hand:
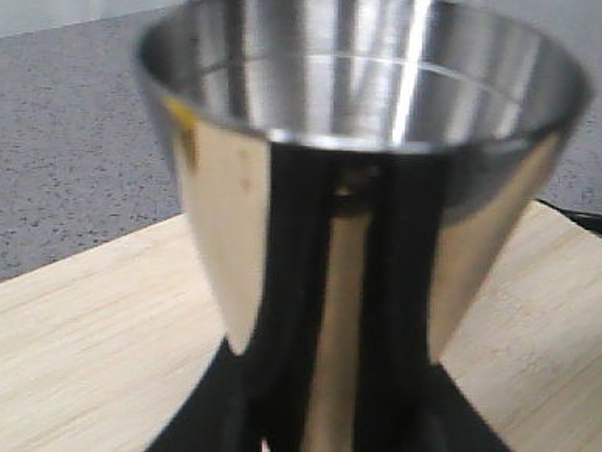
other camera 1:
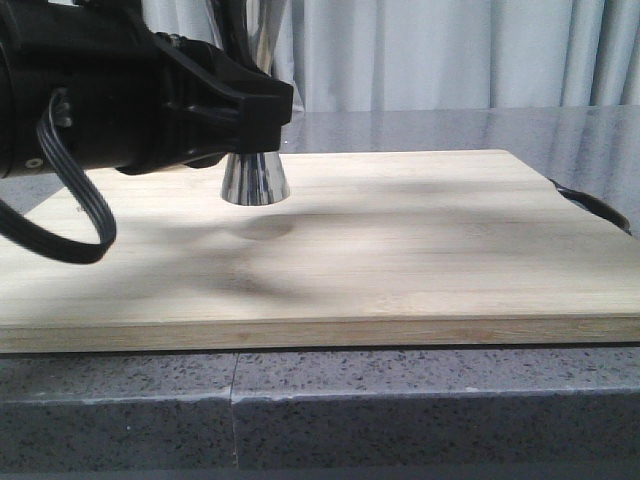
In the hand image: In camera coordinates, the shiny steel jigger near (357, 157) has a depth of 0.060 m.
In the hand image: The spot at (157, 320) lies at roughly 0.268 m from the camera.
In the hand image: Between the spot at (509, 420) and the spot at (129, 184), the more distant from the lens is the spot at (129, 184).
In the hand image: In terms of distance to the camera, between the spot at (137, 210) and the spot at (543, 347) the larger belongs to the spot at (137, 210).
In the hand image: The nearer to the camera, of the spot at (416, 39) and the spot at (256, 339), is the spot at (256, 339).
